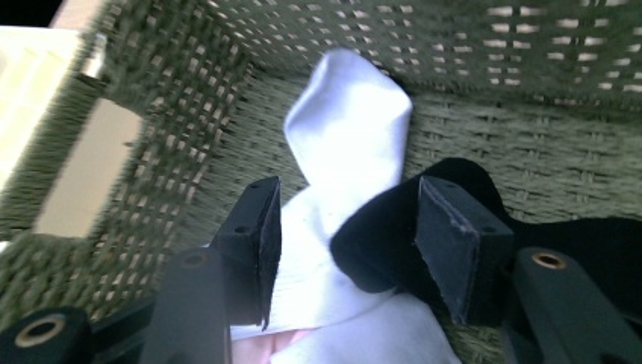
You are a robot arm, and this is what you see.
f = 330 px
[INFO] the black sock at column 379, row 234 camera range: 0.146 m
[INFO] the white sock at column 344, row 120 camera depth: 0.212 m
[INFO] the spot at column 96, row 72 observed depth: 0.174 m
[INFO] camera range to the spot at column 477, row 28: 0.151 m
